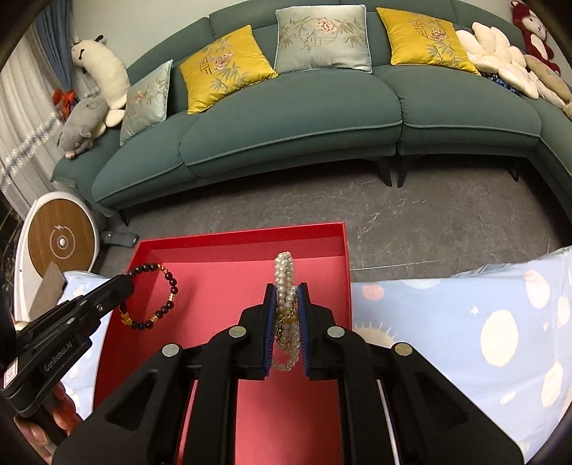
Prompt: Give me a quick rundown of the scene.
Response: A black gripper is holding a bunch of pearl-like beads over a red tray, with a dark beaded bracelet hanging off to the left. The tray sits on a light blue spotted cloth. Behind it is a curved sofa with cushions and stuffed toys on a grey floor.

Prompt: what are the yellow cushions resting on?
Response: the sofa

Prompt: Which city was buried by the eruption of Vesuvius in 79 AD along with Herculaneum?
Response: Pompeii was buried in that eruption.

Prompt: Need depth of the spot at (381, 373) from the camera. Use mm. No need to be exact.
Response: 62 mm

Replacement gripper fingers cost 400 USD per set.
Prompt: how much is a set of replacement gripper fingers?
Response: A set costs 400 USD.

Prompt: Would you say the cloth at (465, 322) or the shallow red box at (229, 279) is farther from the camera?
Response: the shallow red box

Prompt: What is the depth separation between the spot at (329, 375) and the spot at (357, 179), the farther of the two? Use mm. No need to be exact.
Response: 762 mm

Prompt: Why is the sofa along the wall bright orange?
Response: The sofa isn't orange, it's dark green.

